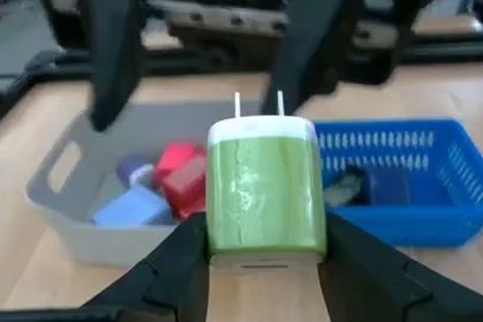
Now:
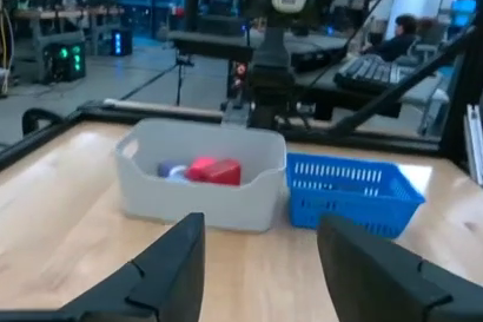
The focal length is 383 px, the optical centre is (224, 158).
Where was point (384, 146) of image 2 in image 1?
[432, 56]
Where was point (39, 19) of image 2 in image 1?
out of view
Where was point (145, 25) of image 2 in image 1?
out of view
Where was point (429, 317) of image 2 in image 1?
on the gripper
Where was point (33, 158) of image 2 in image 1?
out of view
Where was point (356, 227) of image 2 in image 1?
on the gripper
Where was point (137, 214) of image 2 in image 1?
[89, 260]
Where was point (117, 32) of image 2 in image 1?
out of view
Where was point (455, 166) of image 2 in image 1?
out of view
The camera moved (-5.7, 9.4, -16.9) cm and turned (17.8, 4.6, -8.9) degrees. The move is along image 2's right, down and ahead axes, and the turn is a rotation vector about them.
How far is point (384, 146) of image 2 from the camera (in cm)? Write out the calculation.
Match in image 1: (432, 56)
Lens distortion: small
With the camera's turn undone = (432, 56) rotated by (-17.8, -4.6, 8.9) degrees = (393, 207)
Shift in y = 207 - 146 = 61 px
Pixels from centre = 207 - 158 = 49 px
Depth = (focal length * move down - pixels from centre * move ahead) / shift = (383 * 9.4 - 49 * (-16.9)) / 61 = (3600.2 - (-828.1)) / 61 = 4428.3 / 61 = 72.6 cm
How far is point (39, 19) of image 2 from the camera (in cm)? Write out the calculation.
Match in image 1: out of view, so can't triangulate
Estimated depth: about 410.6 cm
